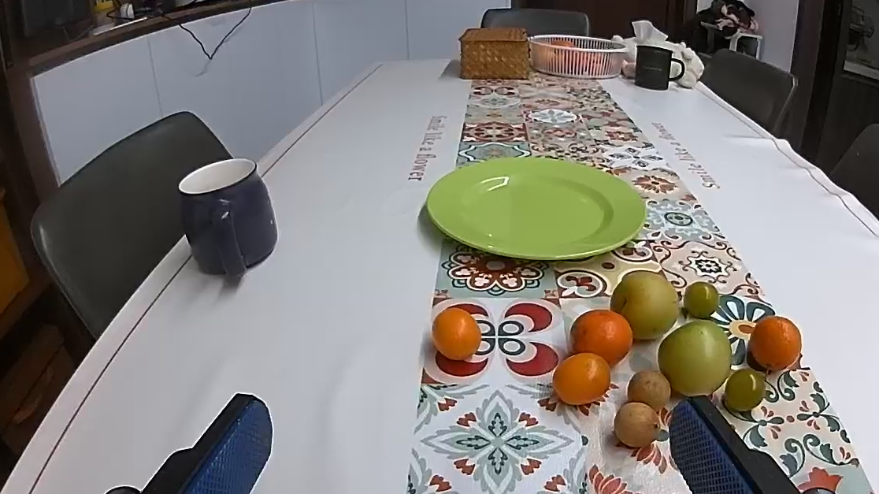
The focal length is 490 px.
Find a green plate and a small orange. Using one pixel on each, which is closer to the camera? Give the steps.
Green plate: pixel (521, 207), depth ~ 50.2 cm
Small orange: pixel (600, 332), depth ~ 29.8 cm
Compare the depths: 29.8 < 50.2
Closer: small orange
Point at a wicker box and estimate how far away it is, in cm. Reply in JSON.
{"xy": [491, 51], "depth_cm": 102.6}
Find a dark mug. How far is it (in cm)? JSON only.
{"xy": [228, 214], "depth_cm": 36.9}
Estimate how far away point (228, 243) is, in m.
0.37
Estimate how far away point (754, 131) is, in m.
0.79
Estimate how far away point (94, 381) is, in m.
0.29
